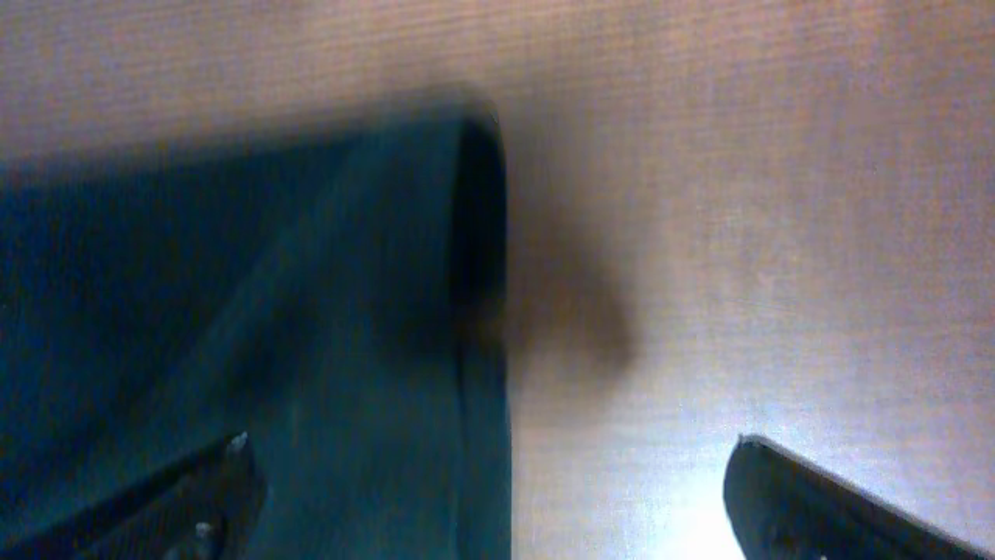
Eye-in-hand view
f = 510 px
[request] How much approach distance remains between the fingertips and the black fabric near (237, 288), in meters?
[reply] Around 0.05 meters to go.
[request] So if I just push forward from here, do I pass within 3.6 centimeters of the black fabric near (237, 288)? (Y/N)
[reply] N
